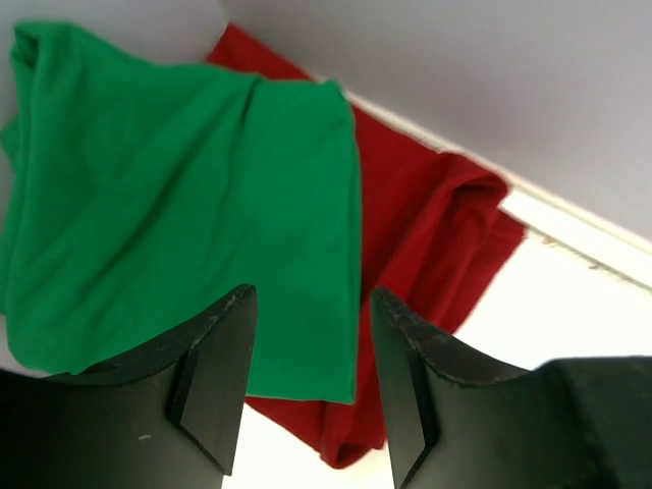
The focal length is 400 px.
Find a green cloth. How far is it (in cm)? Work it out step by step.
Location: (173, 185)
Edges: (12, 193), (359, 231)
Apparent span = √((359 − 12)² + (231 − 193)²) = 349 px
True span ≈ 19.8 cm
Depth = focal length × true span / apparent span = 400 × 19.8 / 349 = 22.7 cm
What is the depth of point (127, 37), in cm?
23.4
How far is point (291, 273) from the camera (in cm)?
24.9
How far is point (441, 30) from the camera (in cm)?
21.1
